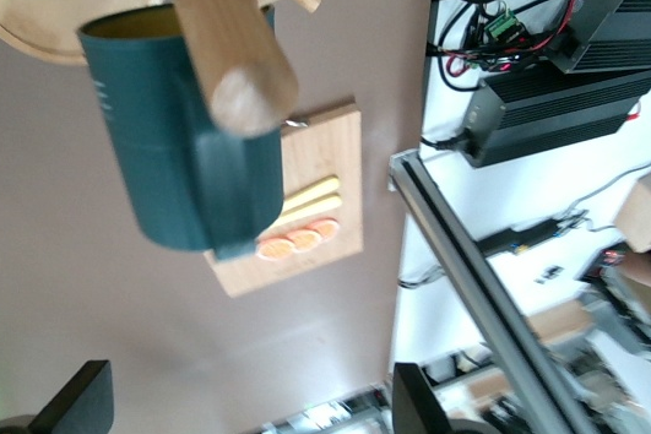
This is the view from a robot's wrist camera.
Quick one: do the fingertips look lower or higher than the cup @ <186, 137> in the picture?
lower
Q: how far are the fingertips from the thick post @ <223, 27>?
11.7 cm
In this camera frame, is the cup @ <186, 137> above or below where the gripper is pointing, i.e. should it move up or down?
up
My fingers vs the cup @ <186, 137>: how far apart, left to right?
left: 2.0 cm
